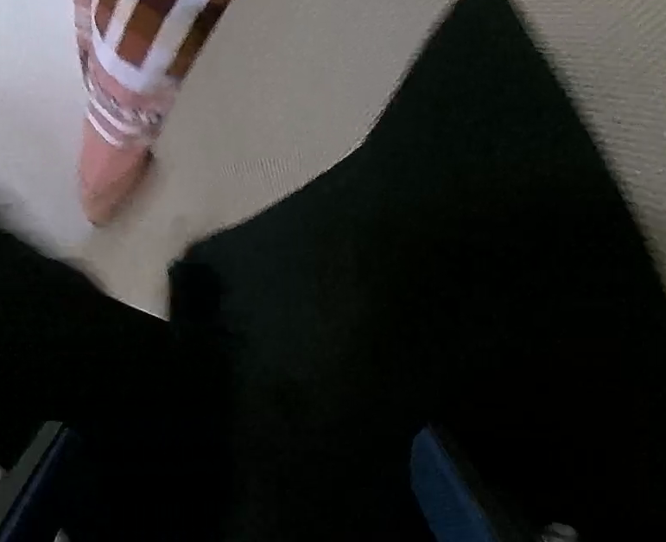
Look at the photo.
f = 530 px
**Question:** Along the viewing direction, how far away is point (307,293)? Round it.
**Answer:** 22 cm

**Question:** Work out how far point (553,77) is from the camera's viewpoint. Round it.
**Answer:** 14 cm

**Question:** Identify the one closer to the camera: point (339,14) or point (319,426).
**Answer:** point (319,426)

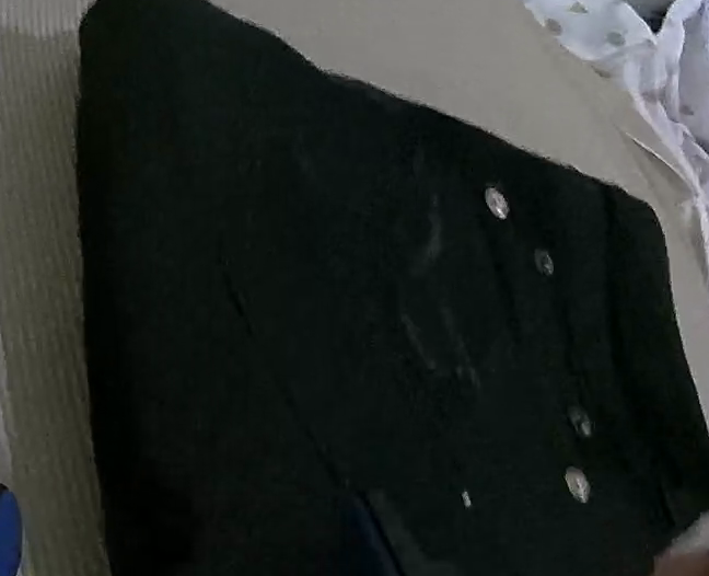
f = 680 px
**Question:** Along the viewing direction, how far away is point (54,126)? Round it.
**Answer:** 21 cm

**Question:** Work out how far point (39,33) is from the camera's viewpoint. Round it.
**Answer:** 23 cm

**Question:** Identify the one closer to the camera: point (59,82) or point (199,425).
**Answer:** point (199,425)

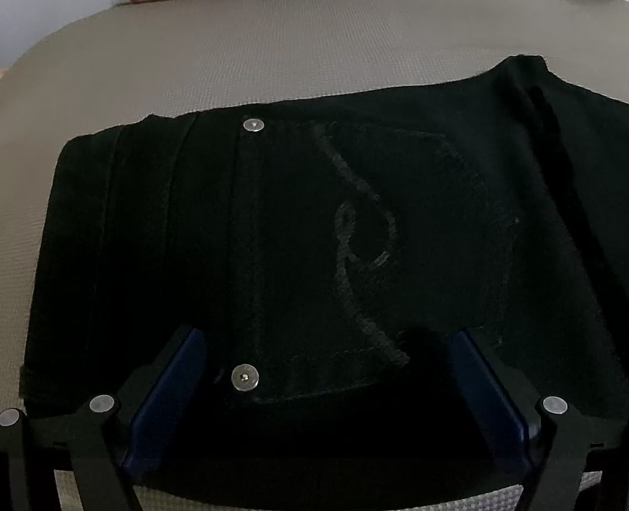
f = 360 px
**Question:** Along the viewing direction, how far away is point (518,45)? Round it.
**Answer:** 24 cm

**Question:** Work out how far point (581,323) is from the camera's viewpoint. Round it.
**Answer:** 12 cm

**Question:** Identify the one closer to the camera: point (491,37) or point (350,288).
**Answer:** point (350,288)

